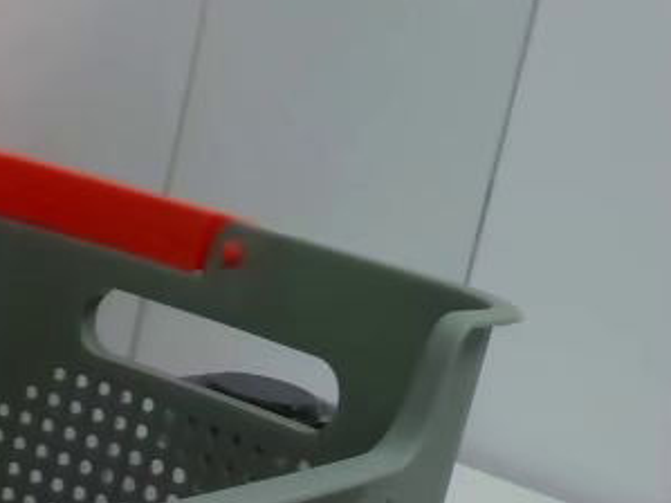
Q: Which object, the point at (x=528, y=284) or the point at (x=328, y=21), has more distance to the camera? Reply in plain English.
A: That's the point at (x=528, y=284).
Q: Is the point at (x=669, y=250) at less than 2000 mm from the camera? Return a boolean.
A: True
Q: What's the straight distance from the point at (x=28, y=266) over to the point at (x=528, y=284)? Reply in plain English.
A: About 520 mm, straight-line.
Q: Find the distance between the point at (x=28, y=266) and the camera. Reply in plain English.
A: 514 mm, roughly.
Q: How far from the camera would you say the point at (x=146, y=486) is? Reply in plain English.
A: Roughly 488 mm.
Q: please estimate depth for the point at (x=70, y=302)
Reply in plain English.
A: Its depth is about 508 mm.
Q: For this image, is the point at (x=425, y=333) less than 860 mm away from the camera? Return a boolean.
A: True
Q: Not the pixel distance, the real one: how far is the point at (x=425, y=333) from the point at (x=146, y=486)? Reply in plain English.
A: Straight line: 126 mm.
